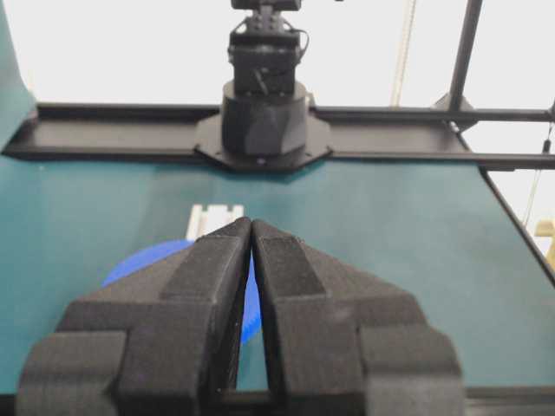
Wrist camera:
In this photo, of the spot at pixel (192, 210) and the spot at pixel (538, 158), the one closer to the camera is the spot at pixel (192, 210).
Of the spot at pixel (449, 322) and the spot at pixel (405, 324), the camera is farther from the spot at pixel (449, 322).
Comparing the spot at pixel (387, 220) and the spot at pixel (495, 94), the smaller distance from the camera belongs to the spot at pixel (387, 220).
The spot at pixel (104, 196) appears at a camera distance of 74.7 cm.
